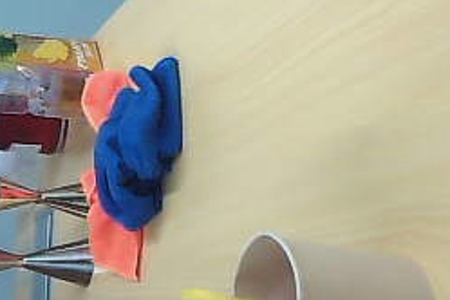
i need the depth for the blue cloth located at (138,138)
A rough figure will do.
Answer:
It's roughly 79 centimeters from the lens.
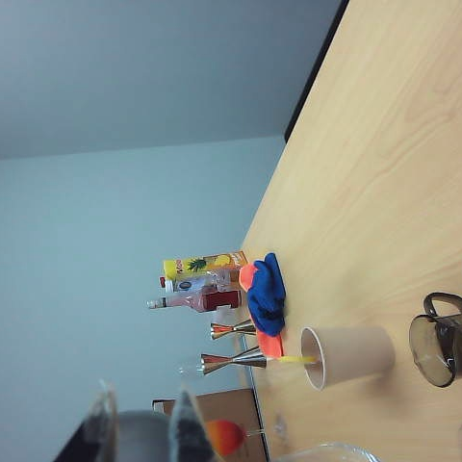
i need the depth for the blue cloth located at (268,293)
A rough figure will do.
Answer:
It's roughly 91 centimeters from the lens.
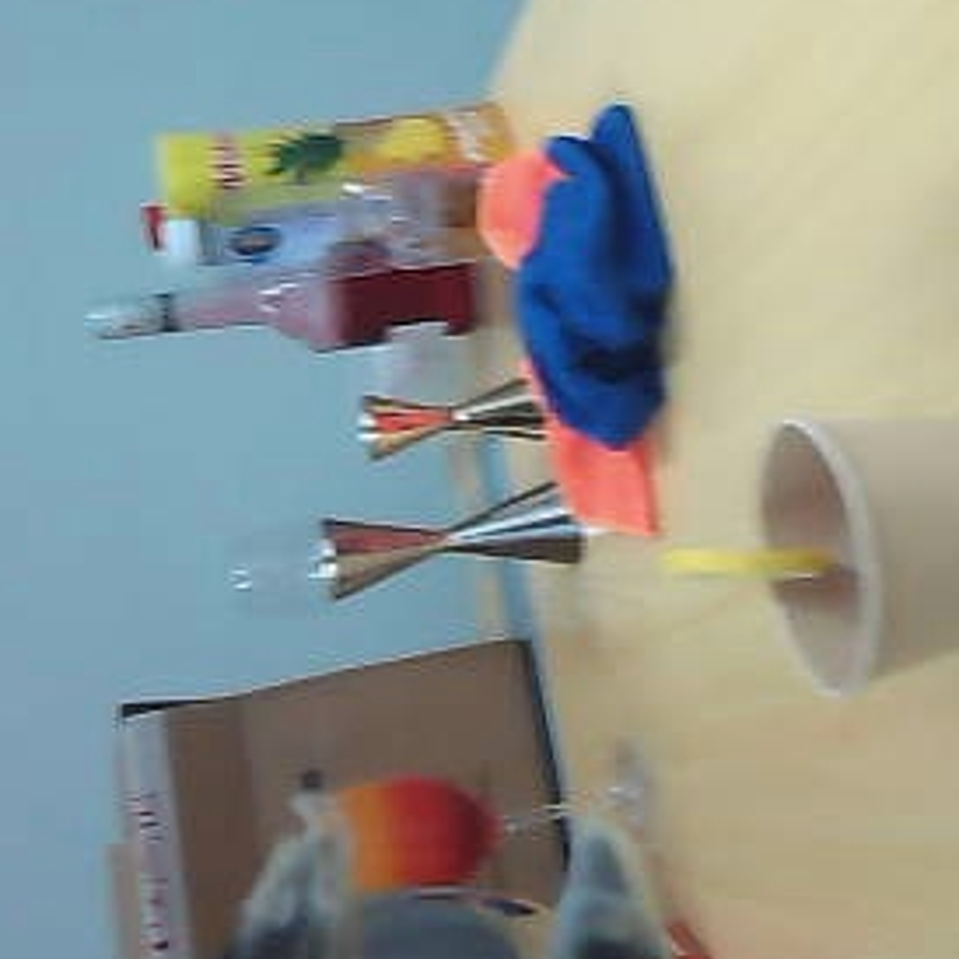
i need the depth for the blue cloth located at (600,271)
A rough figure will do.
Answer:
It's roughly 79 centimeters from the lens.
